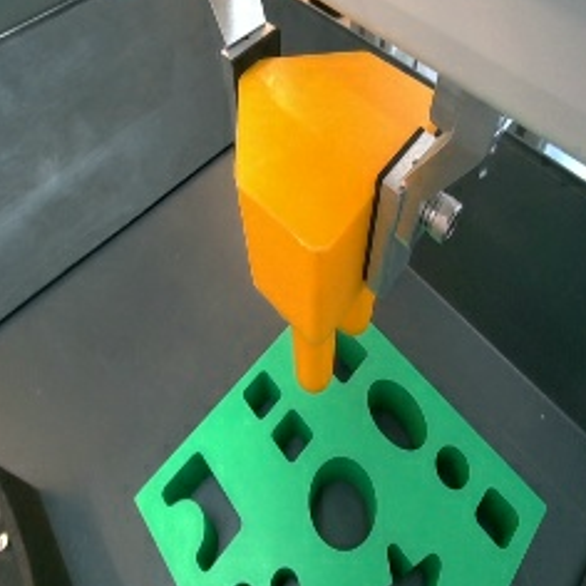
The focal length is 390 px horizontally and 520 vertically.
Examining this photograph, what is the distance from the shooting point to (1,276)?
17.78 inches

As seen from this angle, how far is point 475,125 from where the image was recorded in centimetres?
9.4

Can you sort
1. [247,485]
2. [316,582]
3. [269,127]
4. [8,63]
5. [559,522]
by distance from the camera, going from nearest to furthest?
[269,127], [316,582], [247,485], [559,522], [8,63]

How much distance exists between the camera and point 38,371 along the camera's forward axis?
425 mm

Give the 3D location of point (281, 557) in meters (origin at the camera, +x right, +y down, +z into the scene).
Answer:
(-0.008, 0.148, 0.290)

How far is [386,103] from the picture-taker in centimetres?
12.8

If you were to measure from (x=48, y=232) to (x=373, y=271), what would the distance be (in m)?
0.475

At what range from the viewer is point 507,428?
1.221 feet

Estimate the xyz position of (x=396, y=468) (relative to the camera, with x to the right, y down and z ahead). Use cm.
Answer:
(8.3, 10.6, 31.4)

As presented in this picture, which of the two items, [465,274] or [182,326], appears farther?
[182,326]

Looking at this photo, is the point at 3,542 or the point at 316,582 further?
the point at 3,542

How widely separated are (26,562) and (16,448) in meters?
0.132

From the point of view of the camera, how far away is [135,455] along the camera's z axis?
0.379 m

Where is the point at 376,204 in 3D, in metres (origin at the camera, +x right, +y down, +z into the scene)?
(0.025, -0.020, 0.116)

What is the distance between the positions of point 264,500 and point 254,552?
0.095ft

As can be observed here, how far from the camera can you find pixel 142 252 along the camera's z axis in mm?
493

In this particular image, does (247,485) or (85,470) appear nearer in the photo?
(247,485)

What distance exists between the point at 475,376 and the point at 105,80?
0.506 metres

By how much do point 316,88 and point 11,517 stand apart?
0.338 m

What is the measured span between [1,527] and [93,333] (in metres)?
0.158

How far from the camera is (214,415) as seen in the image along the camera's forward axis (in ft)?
1.119

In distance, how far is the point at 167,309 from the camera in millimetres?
452

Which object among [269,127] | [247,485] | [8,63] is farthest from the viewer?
[8,63]
